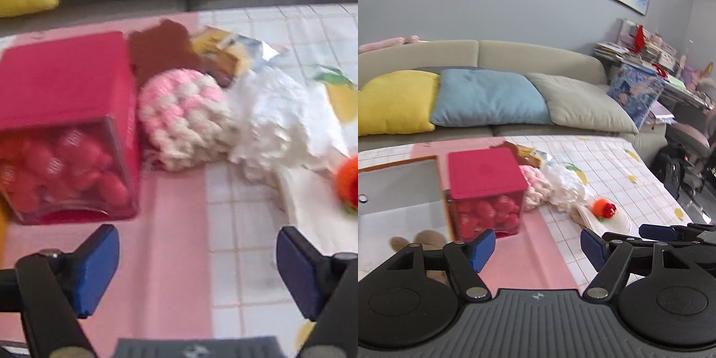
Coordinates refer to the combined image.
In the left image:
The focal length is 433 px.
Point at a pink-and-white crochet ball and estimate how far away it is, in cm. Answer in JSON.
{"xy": [188, 113], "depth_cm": 38.4}
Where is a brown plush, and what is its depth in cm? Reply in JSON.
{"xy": [163, 54], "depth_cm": 46.0}
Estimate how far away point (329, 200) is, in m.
0.34
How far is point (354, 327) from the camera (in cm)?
6.5
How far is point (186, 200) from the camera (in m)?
0.37
